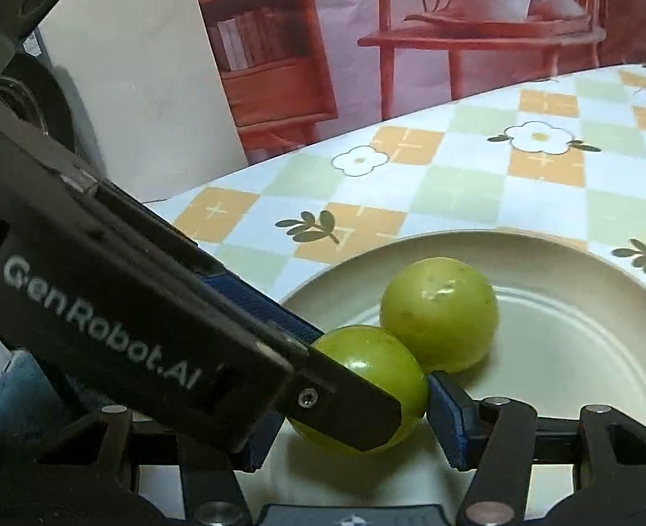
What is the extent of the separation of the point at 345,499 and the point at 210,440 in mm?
95

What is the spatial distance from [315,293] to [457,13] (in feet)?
2.245

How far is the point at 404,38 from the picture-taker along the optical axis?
0.727 metres

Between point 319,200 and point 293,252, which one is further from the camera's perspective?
point 319,200

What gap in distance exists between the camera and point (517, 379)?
0.171m

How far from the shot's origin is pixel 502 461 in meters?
0.069

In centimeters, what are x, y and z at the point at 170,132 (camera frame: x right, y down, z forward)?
(-41.5, -35.1, 117.3)

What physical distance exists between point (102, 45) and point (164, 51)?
0.194 m

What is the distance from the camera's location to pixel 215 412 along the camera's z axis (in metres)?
0.077

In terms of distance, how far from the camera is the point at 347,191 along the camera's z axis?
1.001 feet

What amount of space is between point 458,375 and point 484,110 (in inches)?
10.41

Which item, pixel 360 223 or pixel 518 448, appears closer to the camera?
pixel 518 448

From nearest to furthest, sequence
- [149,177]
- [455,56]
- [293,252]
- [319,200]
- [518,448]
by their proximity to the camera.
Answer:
[518,448] → [293,252] → [319,200] → [455,56] → [149,177]

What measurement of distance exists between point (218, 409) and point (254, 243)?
0.695ft

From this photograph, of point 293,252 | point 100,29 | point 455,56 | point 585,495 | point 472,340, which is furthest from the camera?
point 100,29

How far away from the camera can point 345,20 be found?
713 mm

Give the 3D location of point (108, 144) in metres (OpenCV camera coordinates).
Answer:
(-0.628, -0.342, 1.220)

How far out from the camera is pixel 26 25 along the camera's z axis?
0.366 ft

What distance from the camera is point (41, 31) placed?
0.997 m

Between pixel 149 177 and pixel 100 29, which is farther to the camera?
pixel 149 177

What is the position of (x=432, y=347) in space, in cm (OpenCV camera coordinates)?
(3.9, 3.0, 16.2)

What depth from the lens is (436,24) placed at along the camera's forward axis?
702mm

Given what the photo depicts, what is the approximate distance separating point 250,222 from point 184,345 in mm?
235
